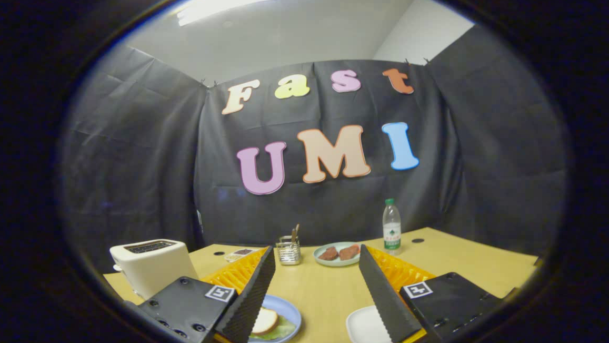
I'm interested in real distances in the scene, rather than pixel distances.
The distance from the spot at pixel (253, 114) to the spot at pixel (464, 144) is 141.0 cm.
As far as I can tell, the spot at pixel (464, 144) is 72.3 cm from the camera.
In the depth comparison of the spot at pixel (178, 199) and the spot at pixel (279, 57), the closer one is the spot at pixel (178, 199).
The range from the camera to the spot at pixel (217, 233) is 91.6 cm.
From where the picture was taken, the spot at pixel (253, 131) is about 104.4 cm away.
